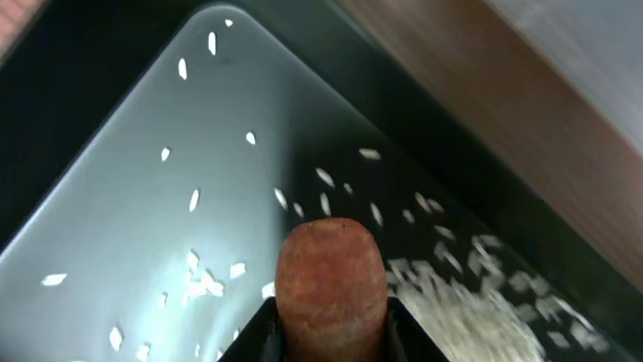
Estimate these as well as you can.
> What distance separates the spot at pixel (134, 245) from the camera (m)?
Around 0.128 m
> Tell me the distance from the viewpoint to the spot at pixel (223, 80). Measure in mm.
Around 123 mm
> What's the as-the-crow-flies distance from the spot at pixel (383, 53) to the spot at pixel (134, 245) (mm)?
Around 108 mm
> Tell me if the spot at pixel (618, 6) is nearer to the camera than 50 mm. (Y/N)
N
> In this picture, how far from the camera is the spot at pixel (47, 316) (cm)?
Around 13.0 cm
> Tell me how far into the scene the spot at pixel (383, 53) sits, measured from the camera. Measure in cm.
Around 12.4 cm
